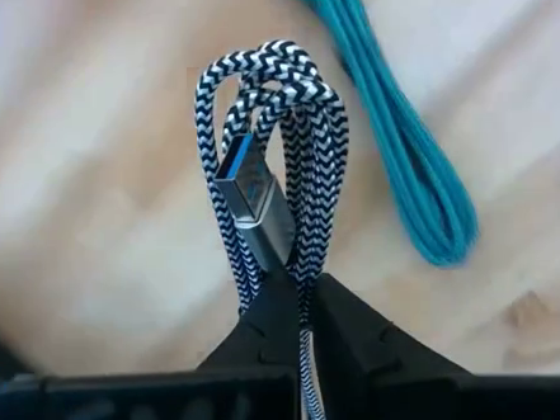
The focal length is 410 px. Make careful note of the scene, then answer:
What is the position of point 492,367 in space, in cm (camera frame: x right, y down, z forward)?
(11.1, 8.3, 21.5)

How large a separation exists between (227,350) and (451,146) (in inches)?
5.89

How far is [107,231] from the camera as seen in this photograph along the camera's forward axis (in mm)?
209

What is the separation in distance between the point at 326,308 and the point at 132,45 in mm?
150

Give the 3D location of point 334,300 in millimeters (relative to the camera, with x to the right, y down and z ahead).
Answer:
(12, 19, 87)

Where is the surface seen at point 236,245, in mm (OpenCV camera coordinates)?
(-11, 9, 102)

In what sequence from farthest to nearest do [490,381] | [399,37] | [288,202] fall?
1. [399,37]
2. [288,202]
3. [490,381]

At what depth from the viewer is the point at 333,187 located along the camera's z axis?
0.091 m

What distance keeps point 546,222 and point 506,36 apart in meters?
0.084

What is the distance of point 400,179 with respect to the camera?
0.572 feet

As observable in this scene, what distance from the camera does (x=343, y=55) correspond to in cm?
16.5

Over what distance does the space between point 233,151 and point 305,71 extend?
0.071 ft

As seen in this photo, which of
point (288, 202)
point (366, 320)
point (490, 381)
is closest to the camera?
point (490, 381)

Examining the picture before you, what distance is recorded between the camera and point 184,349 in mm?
229

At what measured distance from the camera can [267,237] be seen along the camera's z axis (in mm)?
93

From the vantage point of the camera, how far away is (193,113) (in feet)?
0.606

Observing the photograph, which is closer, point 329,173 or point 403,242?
point 329,173

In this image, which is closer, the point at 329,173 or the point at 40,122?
the point at 329,173

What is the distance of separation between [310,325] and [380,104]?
0.104 metres

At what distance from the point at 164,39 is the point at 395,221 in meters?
0.130

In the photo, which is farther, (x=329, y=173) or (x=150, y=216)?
(x=150, y=216)

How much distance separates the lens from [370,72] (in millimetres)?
163

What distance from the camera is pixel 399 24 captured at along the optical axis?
165mm
